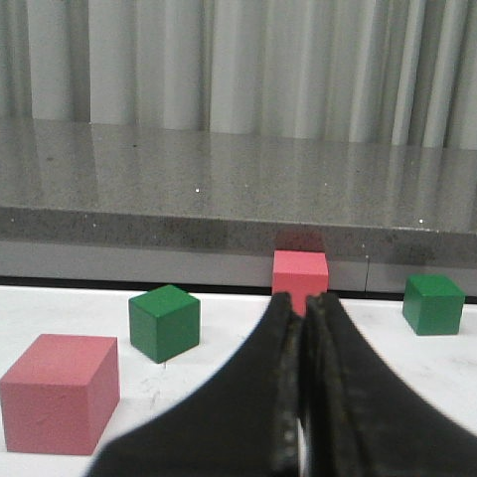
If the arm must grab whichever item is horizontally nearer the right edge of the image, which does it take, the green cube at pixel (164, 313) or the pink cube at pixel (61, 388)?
The green cube.
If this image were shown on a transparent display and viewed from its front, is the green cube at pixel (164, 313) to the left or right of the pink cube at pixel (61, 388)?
Right.
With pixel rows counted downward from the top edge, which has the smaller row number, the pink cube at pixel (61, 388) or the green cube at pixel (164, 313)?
The green cube.
